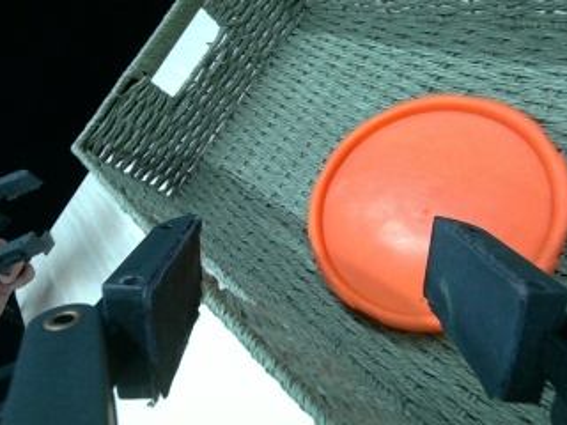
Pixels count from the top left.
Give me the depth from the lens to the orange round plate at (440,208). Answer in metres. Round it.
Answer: 0.23
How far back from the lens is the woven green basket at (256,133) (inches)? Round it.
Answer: 15
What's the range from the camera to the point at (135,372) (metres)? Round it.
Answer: 0.07
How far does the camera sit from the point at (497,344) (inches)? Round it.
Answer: 3
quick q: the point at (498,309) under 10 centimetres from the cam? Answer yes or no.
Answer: Yes
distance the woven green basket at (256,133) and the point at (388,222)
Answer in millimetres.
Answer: 180
